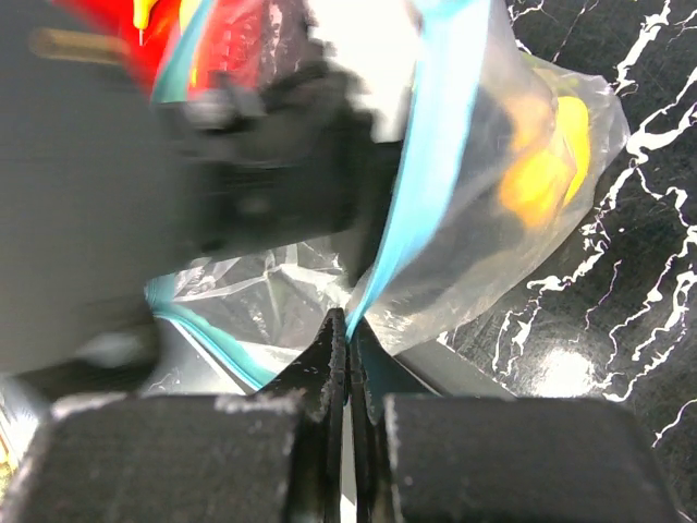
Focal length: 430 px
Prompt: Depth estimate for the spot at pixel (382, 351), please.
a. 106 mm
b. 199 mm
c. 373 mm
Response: a

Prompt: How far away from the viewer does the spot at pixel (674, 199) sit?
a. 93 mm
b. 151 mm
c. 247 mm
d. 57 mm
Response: c

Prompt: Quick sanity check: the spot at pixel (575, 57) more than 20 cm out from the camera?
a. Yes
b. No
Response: a

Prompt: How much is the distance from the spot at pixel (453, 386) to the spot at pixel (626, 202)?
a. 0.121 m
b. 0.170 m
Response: b

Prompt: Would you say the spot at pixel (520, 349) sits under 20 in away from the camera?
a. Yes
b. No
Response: a

